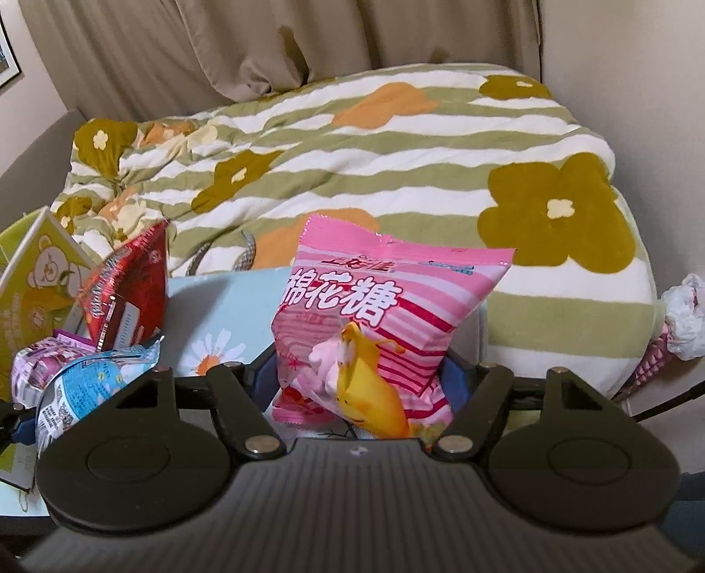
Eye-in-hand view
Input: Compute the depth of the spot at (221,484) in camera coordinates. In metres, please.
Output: about 0.044 metres
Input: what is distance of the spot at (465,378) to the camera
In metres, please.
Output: about 0.094 metres
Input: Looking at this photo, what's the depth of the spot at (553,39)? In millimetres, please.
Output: about 723 millimetres
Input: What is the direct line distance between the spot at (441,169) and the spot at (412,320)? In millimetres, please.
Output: about 521 millimetres
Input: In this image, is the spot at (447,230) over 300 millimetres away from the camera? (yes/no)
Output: yes
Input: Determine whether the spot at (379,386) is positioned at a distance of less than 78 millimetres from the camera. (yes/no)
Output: no
